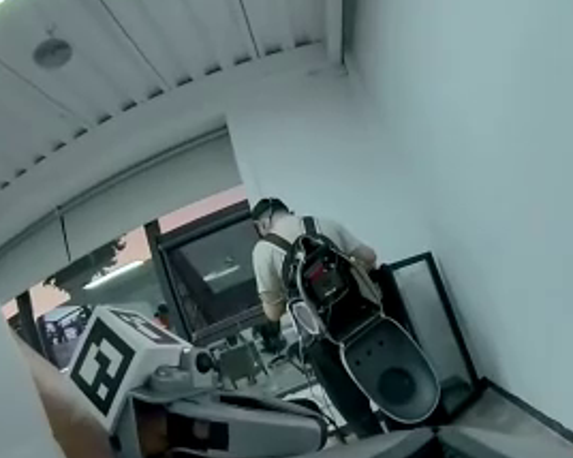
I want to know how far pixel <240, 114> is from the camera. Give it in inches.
98.2 inches
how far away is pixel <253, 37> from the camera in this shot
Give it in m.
2.413 meters
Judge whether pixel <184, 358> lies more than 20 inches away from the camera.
no
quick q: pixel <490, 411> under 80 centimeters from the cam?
no
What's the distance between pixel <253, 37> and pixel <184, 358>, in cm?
262.4 centimeters
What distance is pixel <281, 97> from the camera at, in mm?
2440 millimeters
